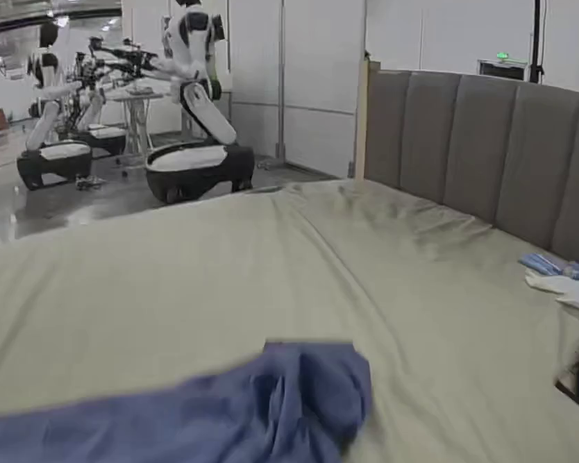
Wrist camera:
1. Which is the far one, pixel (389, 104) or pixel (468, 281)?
pixel (389, 104)
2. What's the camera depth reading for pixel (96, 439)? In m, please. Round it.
0.26 metres
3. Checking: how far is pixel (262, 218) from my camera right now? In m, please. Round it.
0.86 metres
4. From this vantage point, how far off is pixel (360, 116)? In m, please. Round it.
1.23 metres
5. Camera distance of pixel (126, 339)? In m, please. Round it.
0.42 metres
